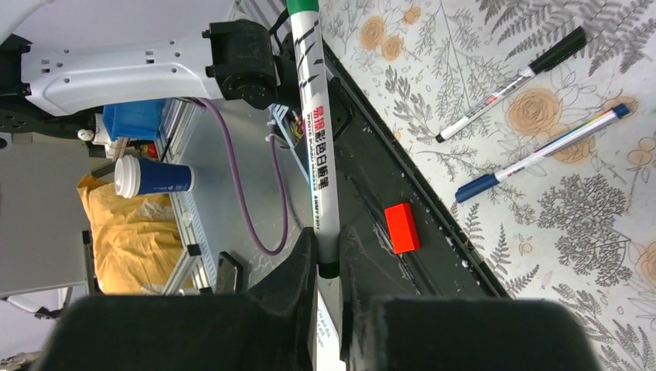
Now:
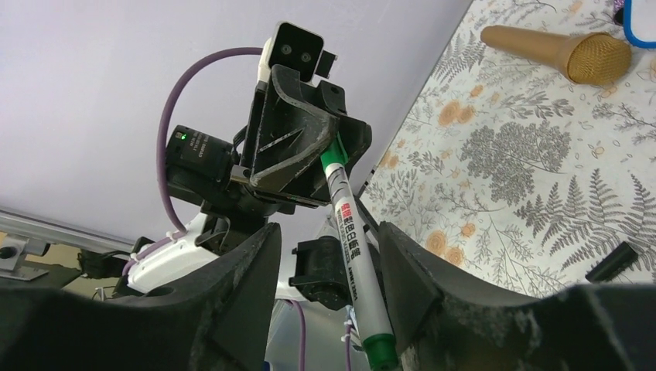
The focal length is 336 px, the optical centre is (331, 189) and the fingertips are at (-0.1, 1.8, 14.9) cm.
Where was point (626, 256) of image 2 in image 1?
[575, 44]
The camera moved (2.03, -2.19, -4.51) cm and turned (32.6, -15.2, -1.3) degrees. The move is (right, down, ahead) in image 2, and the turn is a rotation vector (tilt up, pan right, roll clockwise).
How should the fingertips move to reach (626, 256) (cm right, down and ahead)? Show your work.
In image 1: (575, 44)
Lens distortion: small
With the camera's turn undone = (575, 44) rotated by (-32.6, 15.2, 1.3) degrees = (719, 242)
Shift in x = 719 - 626 = 93 px
Pixels from centre = 719 - 331 = 388 px
Depth = (focal length * move right - pixels from centre * move ahead) / shift = (336 * 2.03 - 388 * (-4.51)) / 93 = (682.08 - (-1749.88)) / 93 = 2431.96 / 93 = 26.2 cm
Right of the camera: about 23.4 cm
Down from the camera: about 5.3 cm
From the fingertips = (right, down, depth) - fingertips = (23.4, 5.3, 26.2) - (-0.1, 1.8, 14.9) = (23.5, 3.5, 11.3) cm
Would closing now pinch that exact spot? no
